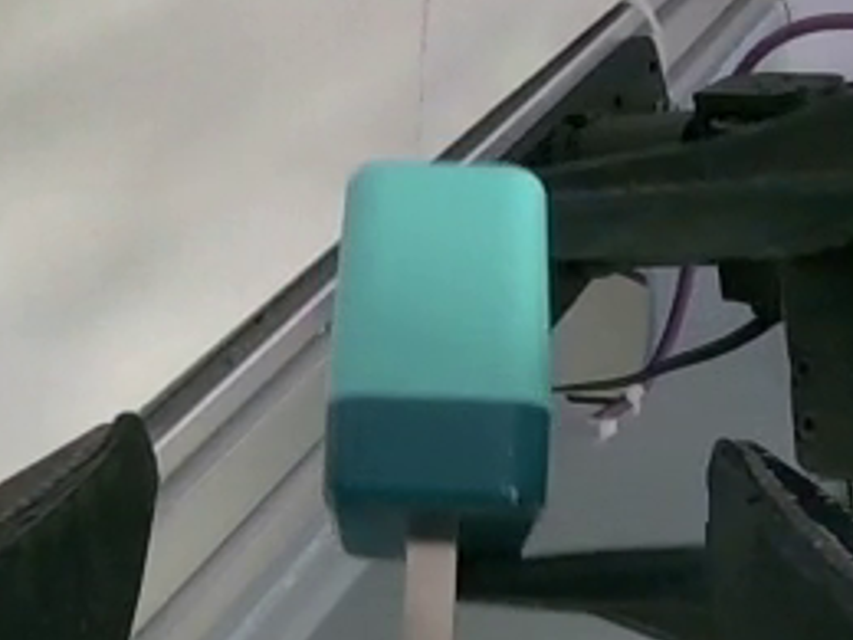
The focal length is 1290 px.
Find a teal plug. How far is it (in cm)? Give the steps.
Position in the image: (441, 411)
Endpoints: (329, 416), (552, 416)
Span in the image = 552 - 329 = 223 px
Actual span ≈ 2.7 cm
Distance = focal length * actual span / span in the image = 1290 * 2.7 / 223 = 15.6 cm
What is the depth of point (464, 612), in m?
0.479
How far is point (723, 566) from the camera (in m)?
0.139
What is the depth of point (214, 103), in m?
0.378
